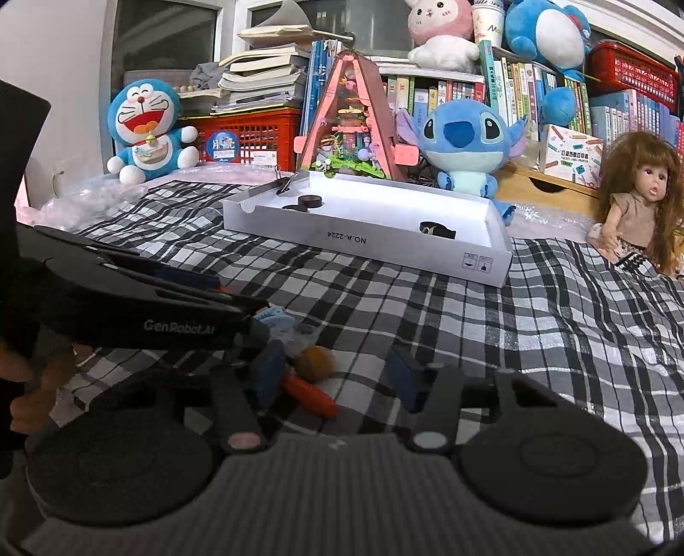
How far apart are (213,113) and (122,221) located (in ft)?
1.216

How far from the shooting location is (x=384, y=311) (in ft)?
0.712

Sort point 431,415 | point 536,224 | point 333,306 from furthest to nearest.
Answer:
1. point 536,224
2. point 333,306
3. point 431,415

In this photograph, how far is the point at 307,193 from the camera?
461mm

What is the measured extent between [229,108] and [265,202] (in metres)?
0.348

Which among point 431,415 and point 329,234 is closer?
point 431,415

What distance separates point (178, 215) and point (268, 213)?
0.159 m

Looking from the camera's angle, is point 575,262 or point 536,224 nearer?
point 575,262

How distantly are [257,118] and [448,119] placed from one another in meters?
0.391

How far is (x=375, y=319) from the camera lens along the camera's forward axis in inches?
8.24

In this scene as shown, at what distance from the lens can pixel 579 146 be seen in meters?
0.411

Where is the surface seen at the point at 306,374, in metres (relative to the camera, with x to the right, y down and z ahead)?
(-0.017, 0.052, 0.158)

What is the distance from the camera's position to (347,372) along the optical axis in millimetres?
167

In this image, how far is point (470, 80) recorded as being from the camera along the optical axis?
0.458 metres

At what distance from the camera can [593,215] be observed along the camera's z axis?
43.0 cm

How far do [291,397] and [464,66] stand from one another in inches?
24.35

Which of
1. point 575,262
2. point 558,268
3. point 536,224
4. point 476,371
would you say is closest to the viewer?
point 476,371

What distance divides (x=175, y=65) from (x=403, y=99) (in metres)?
0.626

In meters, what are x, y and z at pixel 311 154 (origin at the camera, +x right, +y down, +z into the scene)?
(-0.044, -0.197, 0.508)

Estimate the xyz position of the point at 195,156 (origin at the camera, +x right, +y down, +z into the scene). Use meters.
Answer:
(-0.322, -0.261, 0.635)

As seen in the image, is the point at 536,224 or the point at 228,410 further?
the point at 536,224

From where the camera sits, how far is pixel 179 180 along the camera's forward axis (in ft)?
1.837

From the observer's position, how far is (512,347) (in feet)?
0.617
